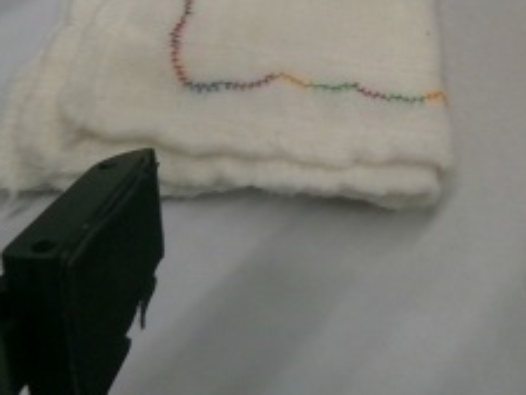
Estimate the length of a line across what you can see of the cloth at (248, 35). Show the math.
Physical span ≈ 13.5 cm
Opposite edges: (57, 29), (440, 43)
Span in pixels = √((440 - 57)² + (43 - 29)²) = 383 px
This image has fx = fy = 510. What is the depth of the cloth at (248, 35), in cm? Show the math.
Distance = focal length × physical span / span in pixels = 510 × 13.5 / 383 = 18.0 cm
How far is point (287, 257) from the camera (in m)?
0.150
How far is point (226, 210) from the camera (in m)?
0.156
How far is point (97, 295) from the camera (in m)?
0.071
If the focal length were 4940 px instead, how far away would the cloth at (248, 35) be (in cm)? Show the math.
Distance = focal length × physical span / span in pixels = 4940 × 13.5 / 383 = 174.1 cm
